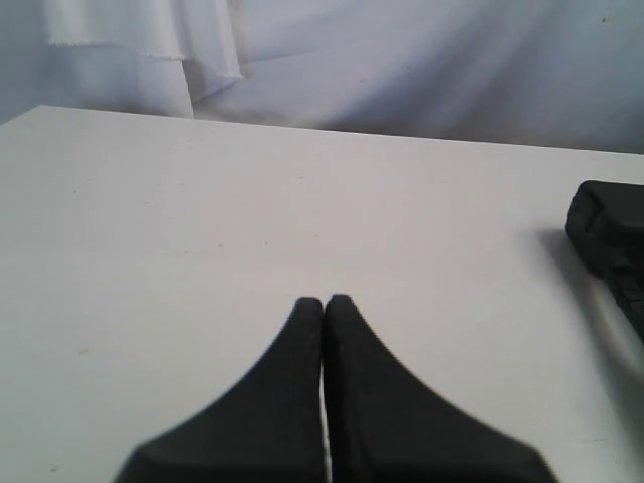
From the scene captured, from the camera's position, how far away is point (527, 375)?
1.128 feet

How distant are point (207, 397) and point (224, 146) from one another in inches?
15.78

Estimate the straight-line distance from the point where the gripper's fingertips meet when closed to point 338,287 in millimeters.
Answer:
301

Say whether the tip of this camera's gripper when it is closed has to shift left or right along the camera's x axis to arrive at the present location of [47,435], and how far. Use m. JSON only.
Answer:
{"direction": "left", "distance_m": 0.164}

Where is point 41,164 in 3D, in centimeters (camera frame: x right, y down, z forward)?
(-33.4, -6.6, 60.1)

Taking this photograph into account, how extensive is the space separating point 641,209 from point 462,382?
0.23 m

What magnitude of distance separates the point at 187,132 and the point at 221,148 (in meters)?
0.08

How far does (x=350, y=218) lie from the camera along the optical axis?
0.51m

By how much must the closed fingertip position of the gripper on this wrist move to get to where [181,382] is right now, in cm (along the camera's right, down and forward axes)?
(-9.4, 7.7, 21.3)

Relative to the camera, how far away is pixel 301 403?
0.07 metres

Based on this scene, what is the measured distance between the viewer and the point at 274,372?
0.264 feet

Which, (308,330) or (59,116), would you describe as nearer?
(308,330)

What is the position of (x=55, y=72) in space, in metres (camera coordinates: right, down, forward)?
(-0.452, -0.250, 0.856)

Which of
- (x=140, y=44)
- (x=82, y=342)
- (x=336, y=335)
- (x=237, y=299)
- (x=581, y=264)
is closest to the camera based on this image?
(x=336, y=335)

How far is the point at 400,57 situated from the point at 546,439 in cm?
63.8

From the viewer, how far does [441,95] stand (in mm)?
831

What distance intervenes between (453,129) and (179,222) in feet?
1.80

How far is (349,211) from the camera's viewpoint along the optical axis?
0.52m

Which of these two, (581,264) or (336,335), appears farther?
(581,264)

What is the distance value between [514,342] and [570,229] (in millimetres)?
162

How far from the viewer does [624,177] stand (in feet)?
1.98

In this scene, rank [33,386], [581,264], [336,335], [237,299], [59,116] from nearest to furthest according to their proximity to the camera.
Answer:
[336,335] < [33,386] < [237,299] < [581,264] < [59,116]

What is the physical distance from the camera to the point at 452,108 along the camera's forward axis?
0.84 metres

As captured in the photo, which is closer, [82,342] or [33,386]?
[33,386]

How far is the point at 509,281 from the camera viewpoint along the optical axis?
429 mm

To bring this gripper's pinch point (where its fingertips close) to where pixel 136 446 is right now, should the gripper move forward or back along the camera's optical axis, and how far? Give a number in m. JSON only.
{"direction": "forward", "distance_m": 0.175}

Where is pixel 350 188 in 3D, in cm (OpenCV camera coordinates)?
(3.5, -3.5, 56.7)
